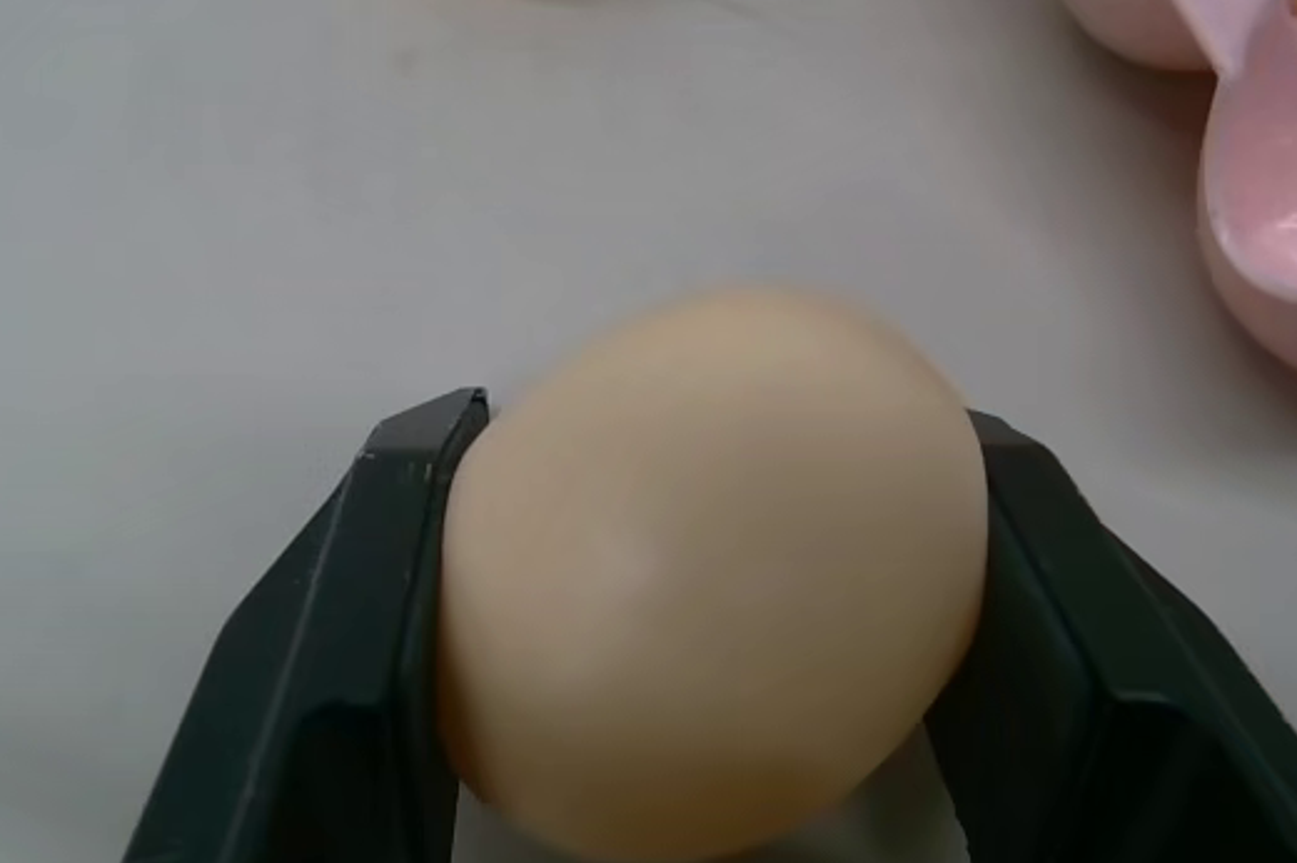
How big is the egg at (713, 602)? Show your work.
True size ≈ 4.0 cm
Endpoints: (713, 295), (713, 856)
Size in pixels = 856 − 295 = 561 px
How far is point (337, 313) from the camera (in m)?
0.107
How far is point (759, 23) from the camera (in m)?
0.129
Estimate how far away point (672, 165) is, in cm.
11.8
